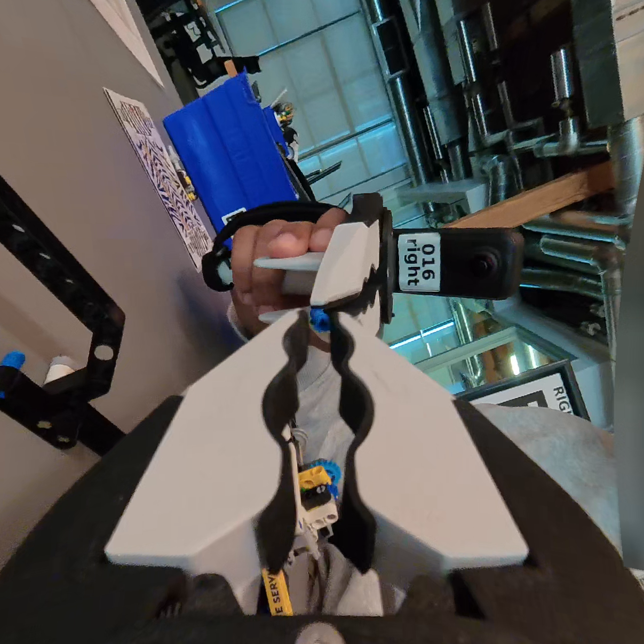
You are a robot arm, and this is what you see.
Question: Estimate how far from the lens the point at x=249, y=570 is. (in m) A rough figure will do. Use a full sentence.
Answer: Along the camera's viewing axis, the point at x=249, y=570 is 0.07 metres out.

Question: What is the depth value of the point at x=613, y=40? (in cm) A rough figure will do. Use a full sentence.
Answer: Along the camera's viewing axis, the point at x=613, y=40 is 231 centimetres out.

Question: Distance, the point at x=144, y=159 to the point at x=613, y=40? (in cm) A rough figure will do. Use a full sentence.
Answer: The direct distance between the point at x=144, y=159 and the point at x=613, y=40 works out to 285 centimetres.

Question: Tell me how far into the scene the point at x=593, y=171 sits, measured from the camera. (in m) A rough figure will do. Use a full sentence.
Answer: The range from the camera to the point at x=593, y=171 is 2.99 metres.

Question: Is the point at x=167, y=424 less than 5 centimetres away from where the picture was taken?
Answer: nope

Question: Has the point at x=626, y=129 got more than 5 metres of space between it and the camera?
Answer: nope

